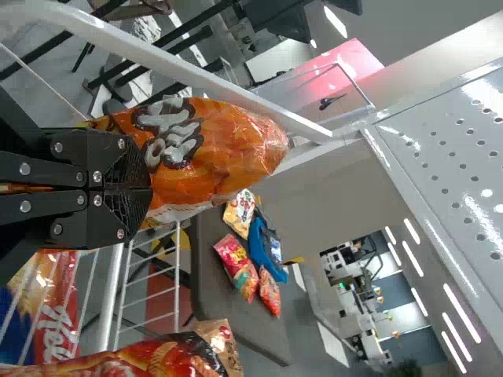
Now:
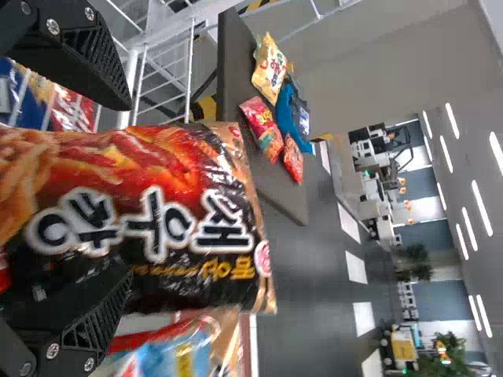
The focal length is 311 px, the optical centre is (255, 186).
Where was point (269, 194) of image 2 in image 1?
[249, 336]
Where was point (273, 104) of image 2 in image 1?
[245, 237]
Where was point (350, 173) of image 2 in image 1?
[324, 288]
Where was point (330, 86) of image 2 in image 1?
[295, 213]
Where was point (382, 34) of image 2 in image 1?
[334, 168]
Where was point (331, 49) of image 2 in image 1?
[292, 182]
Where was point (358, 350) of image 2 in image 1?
out of view
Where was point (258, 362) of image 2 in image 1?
out of view
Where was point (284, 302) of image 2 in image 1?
out of view
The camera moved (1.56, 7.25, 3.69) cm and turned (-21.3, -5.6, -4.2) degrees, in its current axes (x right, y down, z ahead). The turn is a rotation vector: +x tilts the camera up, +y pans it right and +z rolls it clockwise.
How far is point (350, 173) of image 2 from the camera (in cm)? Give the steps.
Same point in image 1: (324, 288)
Lens distortion: small
Corrected for the turn = (324, 288) rotated by (21.3, 5.6, 4.2) degrees = (349, 176)
Disparity in y = 176 − 173 = 3 px, too small to triangulate
Estimated depth ≈ 670.6 cm
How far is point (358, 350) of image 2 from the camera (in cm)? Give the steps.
Same point in image 1: out of view, so can't triangulate
Estimated depth ≈ 485.6 cm
